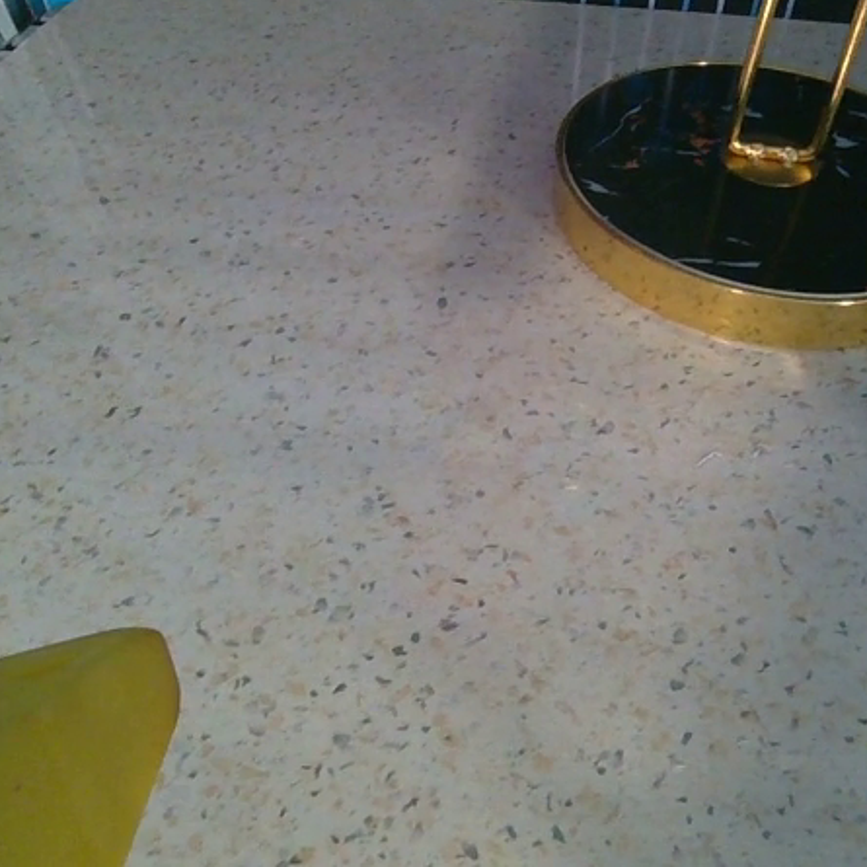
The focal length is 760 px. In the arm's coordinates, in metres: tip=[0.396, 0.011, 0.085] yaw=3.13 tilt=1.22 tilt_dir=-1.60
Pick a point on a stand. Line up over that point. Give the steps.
Stand: pixel (774, 205)
Spot straight below the gripper: (524, 831)
Gap right in the image: about 0.079 m
Gap up in the image: about 0.187 m
Image right, in the arm's axes = (cos(yaw), sin(yaw)) = (cos(3.13), sin(3.13)) = (-1.000, 0.012)
Image up, in the arm's axes = (-sin(yaw), cos(yaw)) = (-0.012, -1.000)
Move = gap right * image right + gap up * image up = 0.079 * (-1.000, 0.012) + 0.187 * (-0.012, -1.000) = (-0.081, -0.186) m
New position = tip + move = (0.396, 0.011) + (-0.081, -0.186) = (0.315, -0.175) m
Distance to move = sqrt((-0.081)^2 + (-0.186)^2) = 0.203 m
Lined up before moving (within 0.02 m)? 0.203 >= 0.02, so no
